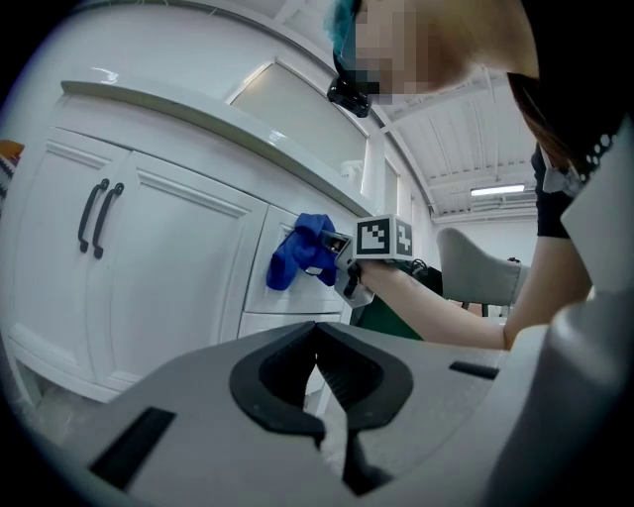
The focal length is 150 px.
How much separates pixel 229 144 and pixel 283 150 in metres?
0.115

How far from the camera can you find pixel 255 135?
237mm

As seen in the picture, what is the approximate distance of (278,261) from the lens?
0.290m

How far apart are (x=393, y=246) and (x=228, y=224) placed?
0.281 meters

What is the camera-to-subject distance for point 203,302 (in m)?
0.226

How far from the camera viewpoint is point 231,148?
0.246 meters

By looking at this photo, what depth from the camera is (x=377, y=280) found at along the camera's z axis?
222mm

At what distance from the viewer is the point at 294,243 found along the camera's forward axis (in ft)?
1.003

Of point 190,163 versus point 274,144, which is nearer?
point 190,163

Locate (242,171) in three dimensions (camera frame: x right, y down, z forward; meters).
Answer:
(-0.148, -0.162, 0.265)

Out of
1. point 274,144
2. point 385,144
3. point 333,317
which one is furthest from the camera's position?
point 385,144

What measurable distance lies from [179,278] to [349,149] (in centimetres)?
191.2

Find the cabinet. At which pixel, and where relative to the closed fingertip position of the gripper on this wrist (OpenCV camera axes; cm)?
(178, 267), offset (-24.1, -2.5, 9.2)

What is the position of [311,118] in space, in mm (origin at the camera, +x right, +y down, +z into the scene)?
(-36, -1296, 1166)

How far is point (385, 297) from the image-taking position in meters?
0.220

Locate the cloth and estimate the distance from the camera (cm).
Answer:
[300, 252], 30.2 cm

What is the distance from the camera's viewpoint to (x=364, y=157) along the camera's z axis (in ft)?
5.605

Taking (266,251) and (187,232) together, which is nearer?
(187,232)

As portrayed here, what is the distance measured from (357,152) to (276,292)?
1.941 m
